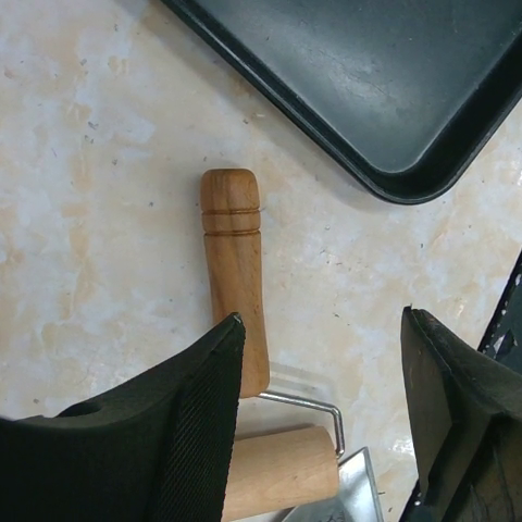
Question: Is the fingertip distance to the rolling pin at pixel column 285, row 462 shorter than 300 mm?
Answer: yes

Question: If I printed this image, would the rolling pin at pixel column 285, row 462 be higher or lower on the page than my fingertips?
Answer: In the image, the rolling pin at pixel column 285, row 462 appears lower than the fingertips.

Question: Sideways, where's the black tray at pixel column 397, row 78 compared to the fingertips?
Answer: Maybe 38 mm right.

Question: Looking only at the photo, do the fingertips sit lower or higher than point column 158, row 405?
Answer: In the photo, the fingertips appear higher than point column 158, row 405.

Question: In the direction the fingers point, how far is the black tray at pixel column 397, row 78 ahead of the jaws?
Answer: About 169 mm, forward only.

